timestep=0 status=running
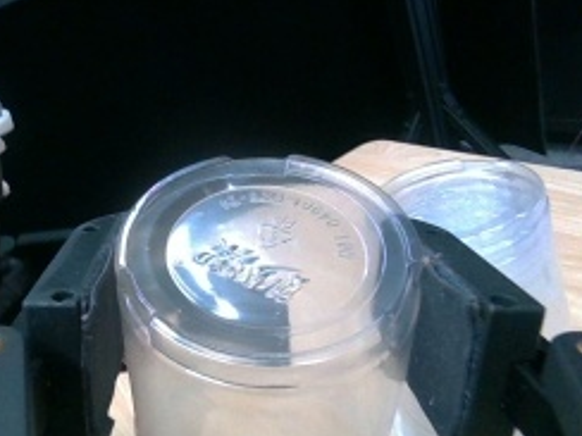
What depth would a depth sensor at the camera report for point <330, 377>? 75 mm
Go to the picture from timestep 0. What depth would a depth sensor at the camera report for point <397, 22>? 1431 mm
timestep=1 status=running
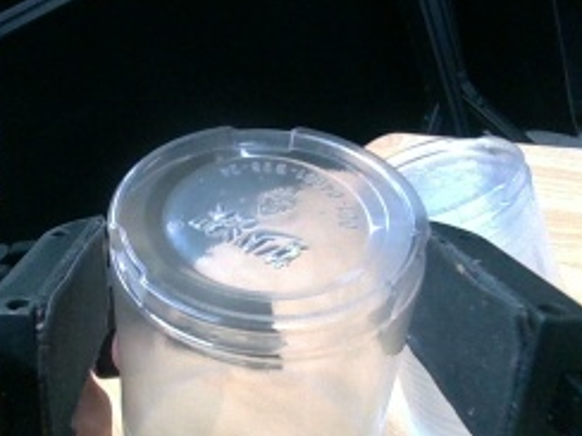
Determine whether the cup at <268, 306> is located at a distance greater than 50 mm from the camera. yes
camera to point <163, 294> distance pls 93 mm
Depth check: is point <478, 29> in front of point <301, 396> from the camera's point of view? no
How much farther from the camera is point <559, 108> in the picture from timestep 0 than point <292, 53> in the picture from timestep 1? 308 mm
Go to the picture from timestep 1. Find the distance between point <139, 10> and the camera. 1064 mm
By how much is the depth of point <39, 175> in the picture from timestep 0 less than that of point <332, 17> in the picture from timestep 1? 339 mm
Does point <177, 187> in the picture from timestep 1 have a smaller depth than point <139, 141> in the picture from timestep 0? yes
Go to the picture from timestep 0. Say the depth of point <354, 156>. 684 mm
